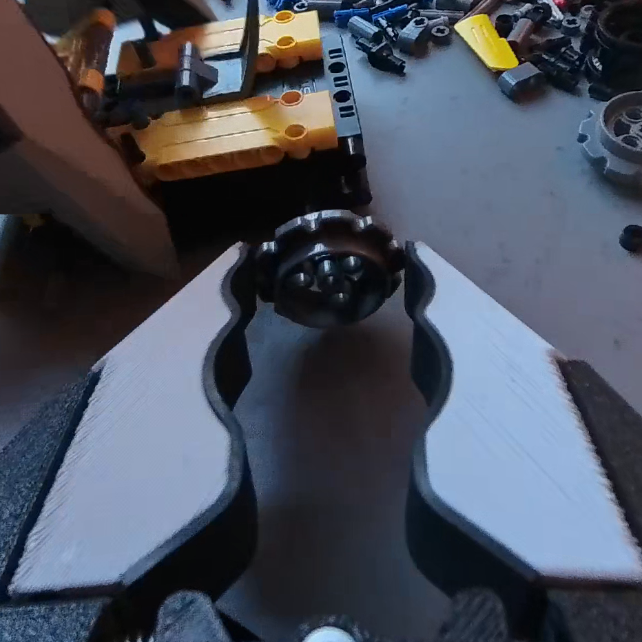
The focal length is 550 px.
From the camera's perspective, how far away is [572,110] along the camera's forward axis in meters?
0.200

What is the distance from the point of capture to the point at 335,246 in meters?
0.133

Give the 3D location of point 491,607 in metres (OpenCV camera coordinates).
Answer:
(0.018, 0.030, 0.060)

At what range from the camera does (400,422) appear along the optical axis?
14.8cm

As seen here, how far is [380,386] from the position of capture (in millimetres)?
154

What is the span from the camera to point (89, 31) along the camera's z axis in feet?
0.586

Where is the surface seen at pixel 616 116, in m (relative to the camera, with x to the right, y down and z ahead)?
(0.100, -0.069, 0.181)

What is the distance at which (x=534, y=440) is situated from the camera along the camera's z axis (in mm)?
80

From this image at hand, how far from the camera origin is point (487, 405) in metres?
0.086

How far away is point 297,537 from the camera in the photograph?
137 mm

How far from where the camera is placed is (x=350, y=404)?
153mm

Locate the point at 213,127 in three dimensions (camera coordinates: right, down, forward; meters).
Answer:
(-0.032, -0.059, 0.167)
